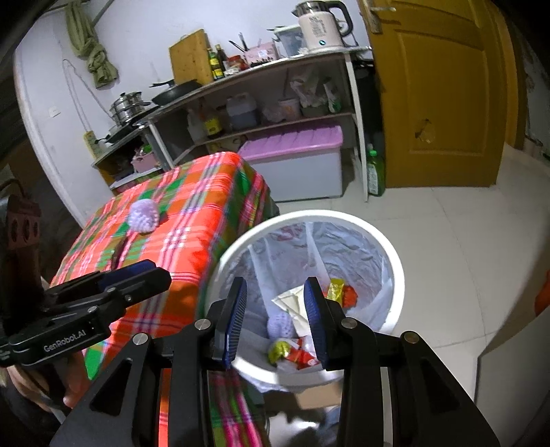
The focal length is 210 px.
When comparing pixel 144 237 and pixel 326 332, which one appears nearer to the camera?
pixel 326 332

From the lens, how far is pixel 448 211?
776 mm

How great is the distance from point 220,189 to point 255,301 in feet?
0.681

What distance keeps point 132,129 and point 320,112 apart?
109.0 centimetres

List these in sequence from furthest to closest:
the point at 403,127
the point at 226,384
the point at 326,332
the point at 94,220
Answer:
1. the point at 403,127
2. the point at 94,220
3. the point at 226,384
4. the point at 326,332

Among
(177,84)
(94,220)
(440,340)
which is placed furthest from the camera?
(177,84)

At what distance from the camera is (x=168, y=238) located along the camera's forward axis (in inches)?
11.66

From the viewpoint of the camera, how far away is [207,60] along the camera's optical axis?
0.909m

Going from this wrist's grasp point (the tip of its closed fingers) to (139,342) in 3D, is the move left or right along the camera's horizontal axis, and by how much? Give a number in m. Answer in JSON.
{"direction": "left", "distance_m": 0.053}

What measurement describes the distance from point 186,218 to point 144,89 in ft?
5.258

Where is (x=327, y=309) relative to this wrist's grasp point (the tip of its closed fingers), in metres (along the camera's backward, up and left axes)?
(0.040, 0.001, -0.023)

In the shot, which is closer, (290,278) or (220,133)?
(290,278)

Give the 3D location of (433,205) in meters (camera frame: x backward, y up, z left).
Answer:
(-0.837, 0.130, -0.808)

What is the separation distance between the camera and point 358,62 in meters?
0.815

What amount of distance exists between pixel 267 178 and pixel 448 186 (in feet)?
3.387

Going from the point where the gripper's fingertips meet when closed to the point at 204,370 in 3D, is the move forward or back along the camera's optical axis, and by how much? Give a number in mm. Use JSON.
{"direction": "back", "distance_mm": 73}

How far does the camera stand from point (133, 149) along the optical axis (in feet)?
3.863

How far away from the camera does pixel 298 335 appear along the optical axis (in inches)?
12.36

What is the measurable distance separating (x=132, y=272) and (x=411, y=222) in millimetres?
1006

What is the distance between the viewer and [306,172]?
0.988 metres

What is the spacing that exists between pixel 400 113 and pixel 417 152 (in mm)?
222

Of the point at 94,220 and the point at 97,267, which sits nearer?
the point at 97,267

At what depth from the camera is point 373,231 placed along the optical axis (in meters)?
0.254

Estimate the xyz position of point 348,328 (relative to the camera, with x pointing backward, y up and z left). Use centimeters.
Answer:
(-7.3, -3.8, -2.9)

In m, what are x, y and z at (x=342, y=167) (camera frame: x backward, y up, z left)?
(-1.272, 0.406, -0.445)

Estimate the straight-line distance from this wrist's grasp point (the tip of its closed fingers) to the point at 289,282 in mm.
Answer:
258

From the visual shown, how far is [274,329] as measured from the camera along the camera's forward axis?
1.099 feet
